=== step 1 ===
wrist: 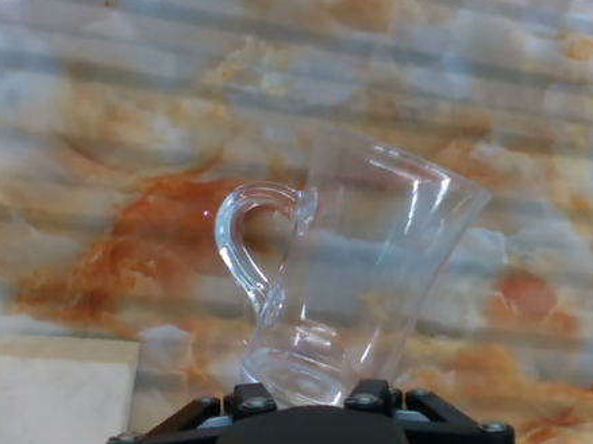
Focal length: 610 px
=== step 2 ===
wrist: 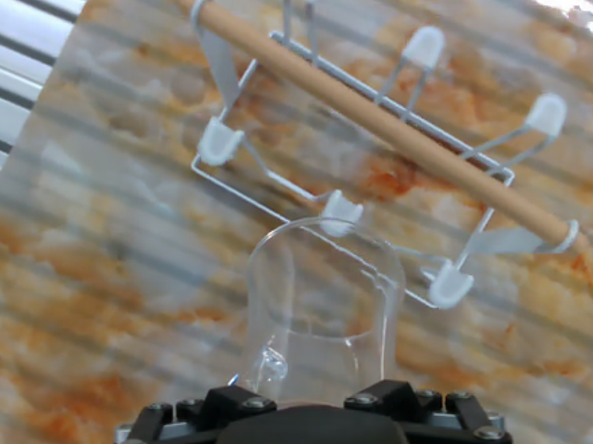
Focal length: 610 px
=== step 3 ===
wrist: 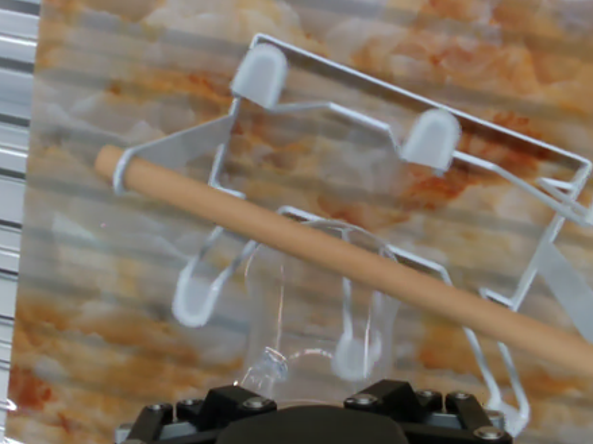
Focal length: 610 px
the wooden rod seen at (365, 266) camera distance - 24.6cm
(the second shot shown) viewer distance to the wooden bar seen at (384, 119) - 32.5cm
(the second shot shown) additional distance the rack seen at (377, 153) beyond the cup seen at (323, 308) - 7.0cm
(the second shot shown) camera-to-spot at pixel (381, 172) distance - 51.6cm
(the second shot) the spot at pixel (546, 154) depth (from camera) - 51.9cm
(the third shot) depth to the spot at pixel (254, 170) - 43.8cm
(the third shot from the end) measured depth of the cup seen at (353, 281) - 35.3cm
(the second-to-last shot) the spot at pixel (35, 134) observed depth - 51.3cm
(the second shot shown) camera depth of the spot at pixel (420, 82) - 51.3cm
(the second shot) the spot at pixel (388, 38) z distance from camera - 52.3cm
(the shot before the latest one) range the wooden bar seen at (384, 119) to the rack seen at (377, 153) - 19.3cm
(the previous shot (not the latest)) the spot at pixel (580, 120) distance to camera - 52.1cm
